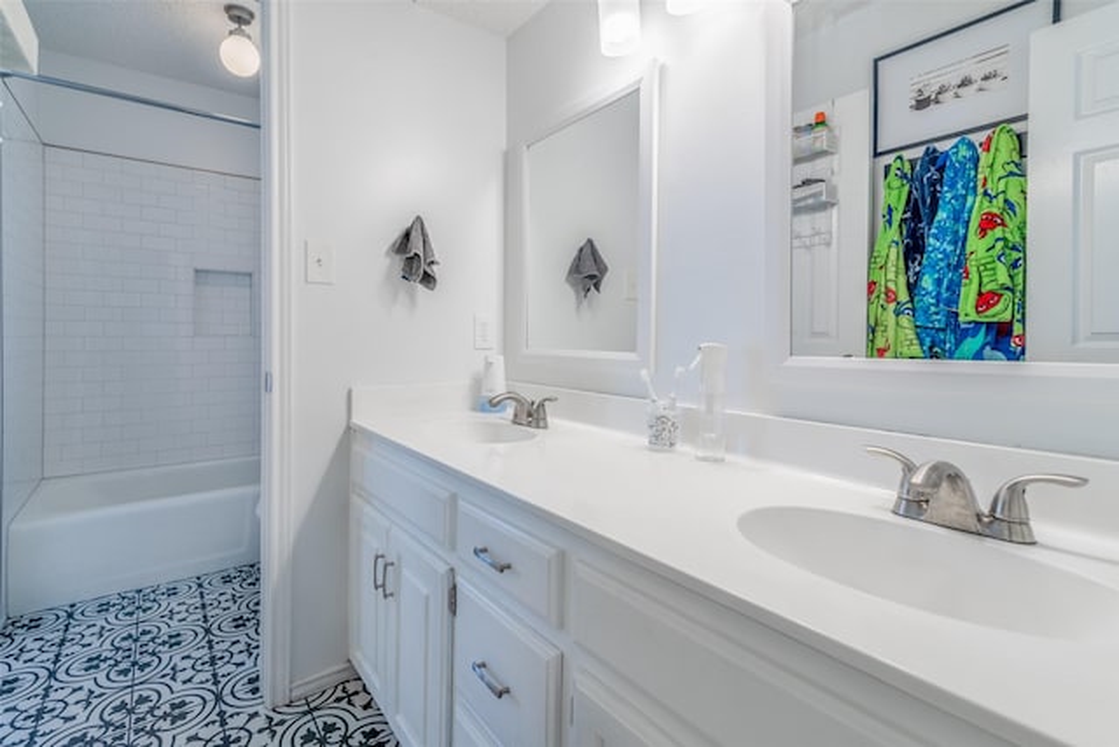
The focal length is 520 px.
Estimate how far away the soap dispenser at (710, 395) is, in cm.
114.8
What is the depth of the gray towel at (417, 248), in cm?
172.9
